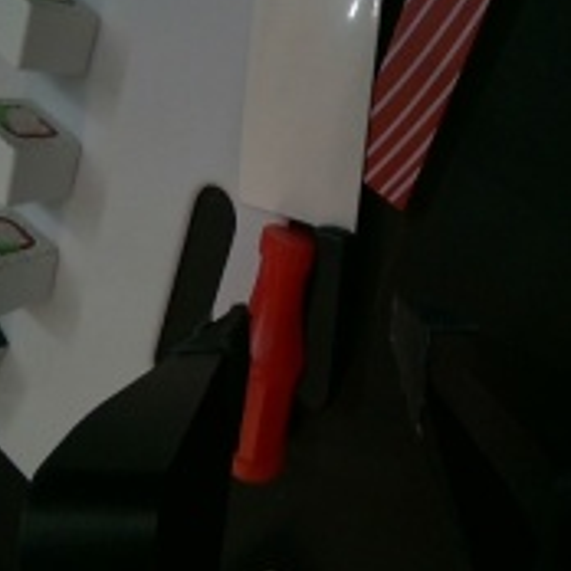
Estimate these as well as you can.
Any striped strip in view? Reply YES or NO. YES
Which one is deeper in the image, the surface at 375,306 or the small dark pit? small dark pit not found
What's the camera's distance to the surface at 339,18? 178 millimetres
